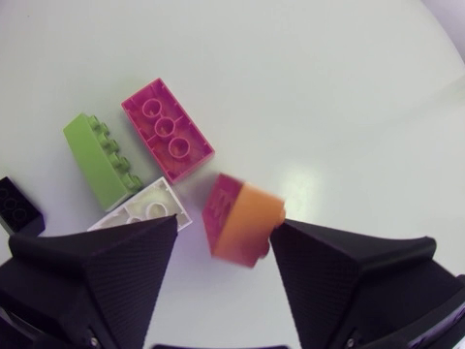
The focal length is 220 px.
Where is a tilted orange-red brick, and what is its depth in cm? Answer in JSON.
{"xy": [240, 225], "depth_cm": 9.4}
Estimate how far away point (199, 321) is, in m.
0.131
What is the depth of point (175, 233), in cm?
12.3
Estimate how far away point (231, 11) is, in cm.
17.1
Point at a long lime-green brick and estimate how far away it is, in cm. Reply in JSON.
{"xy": [102, 162], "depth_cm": 11.4}
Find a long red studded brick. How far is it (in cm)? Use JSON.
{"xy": [167, 130], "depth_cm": 13.6}
